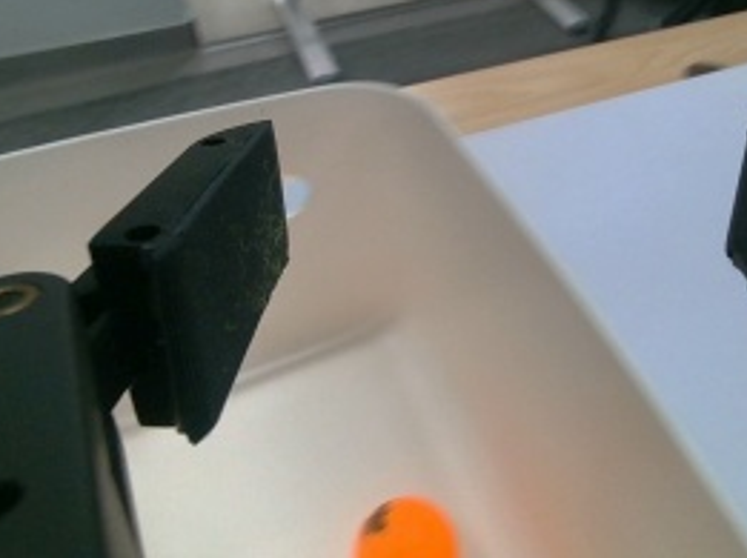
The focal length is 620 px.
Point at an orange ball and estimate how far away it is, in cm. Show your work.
Pixel: (407, 530)
Endpoints: (364, 526), (453, 526)
Apparent span = 453 - 364 = 89 px
Physical span ≈ 3.6 cm
Distance = focal length · physical span / apparent span = 620 · 3.6 / 89 = 25.1 cm
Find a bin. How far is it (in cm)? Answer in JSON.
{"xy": [536, 301], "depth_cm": 19.8}
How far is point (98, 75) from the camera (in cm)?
158.7
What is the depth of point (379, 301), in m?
0.325
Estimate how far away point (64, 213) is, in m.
0.225
